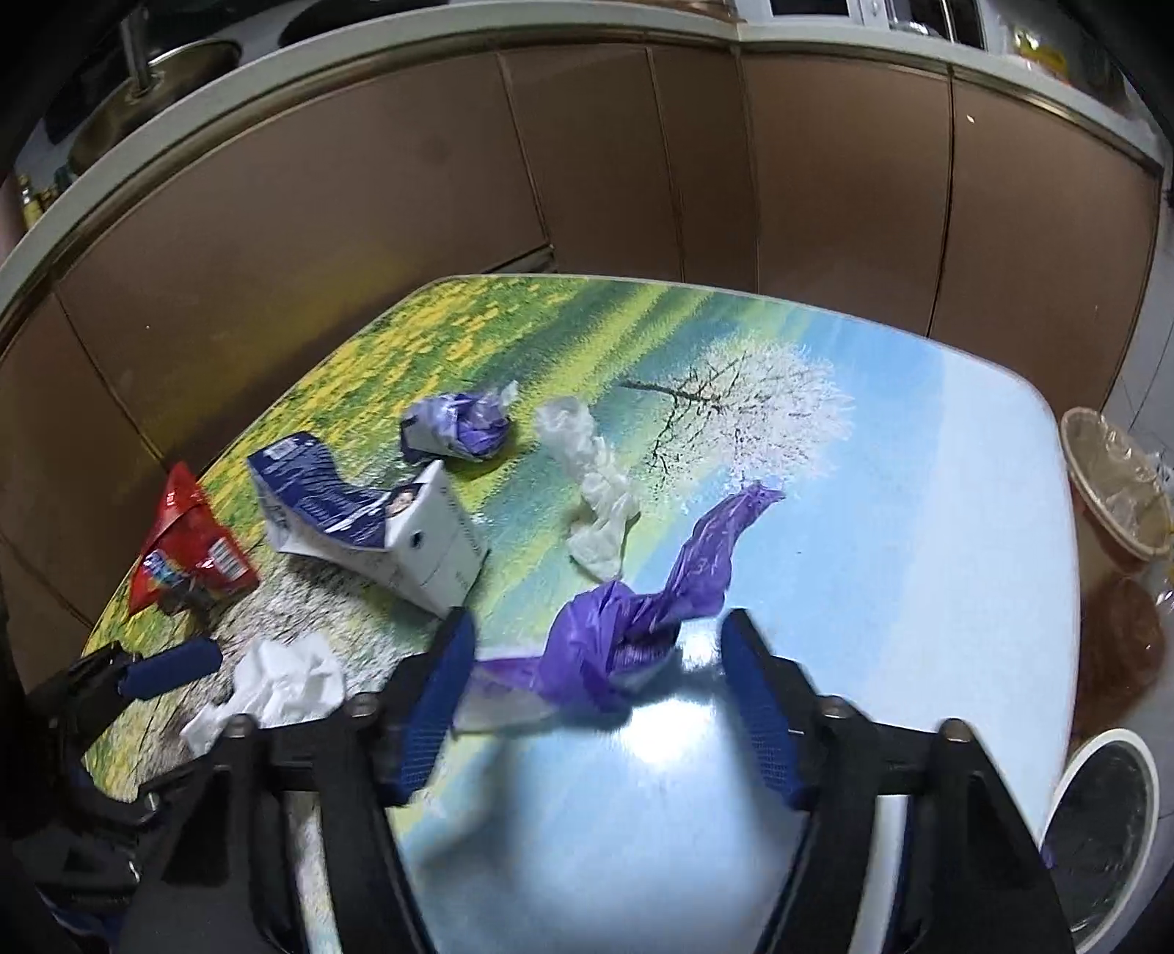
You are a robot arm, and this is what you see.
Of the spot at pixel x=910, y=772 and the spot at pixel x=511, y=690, the spot at pixel x=910, y=772 is higher.
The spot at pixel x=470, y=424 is 2 centimetres above the table.
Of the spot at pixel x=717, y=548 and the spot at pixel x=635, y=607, the spot at pixel x=635, y=607 is lower.
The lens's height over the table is 14 centimetres.
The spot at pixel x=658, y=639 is 3 centimetres above the table.
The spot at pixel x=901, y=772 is 6 centimetres above the table.
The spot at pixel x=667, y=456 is 0 centimetres above the table.
